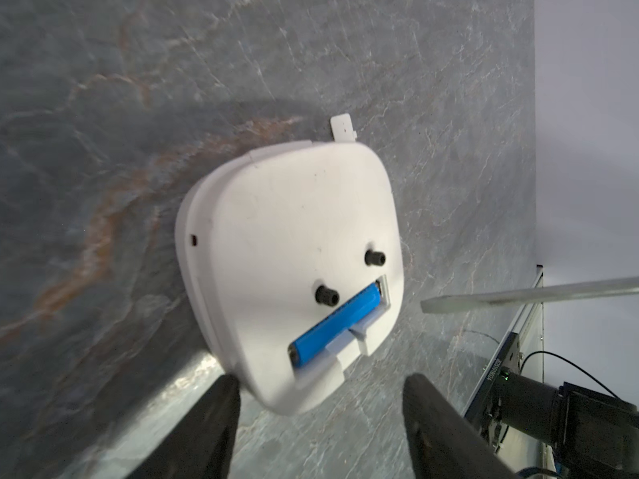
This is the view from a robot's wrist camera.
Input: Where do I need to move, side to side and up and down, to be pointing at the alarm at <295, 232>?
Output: 0.3 in to the left and 1.9 in up, then it's aligned.
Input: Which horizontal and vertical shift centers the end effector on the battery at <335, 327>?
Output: Slide 0.3 in to the right and 0.3 in up.
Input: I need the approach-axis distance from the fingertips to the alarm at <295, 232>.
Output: Approximately 0.8 in.
